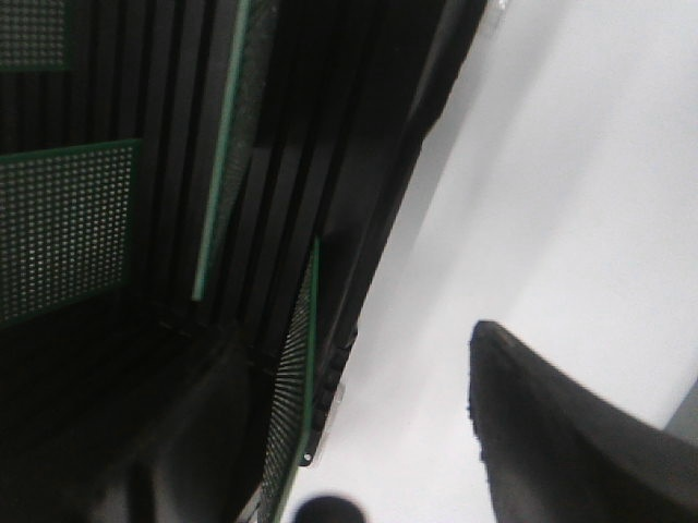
Relative to the camera, the spot at column 169, row 166 sits at a depth of 18.3 cm.
Measured from the camera, the closer of the spot at column 448, row 68 and the spot at column 514, row 388 is the spot at column 514, row 388.
Between the spot at column 216, row 186 and the spot at column 398, row 118, the one that lies farther from the camera is the spot at column 398, row 118.
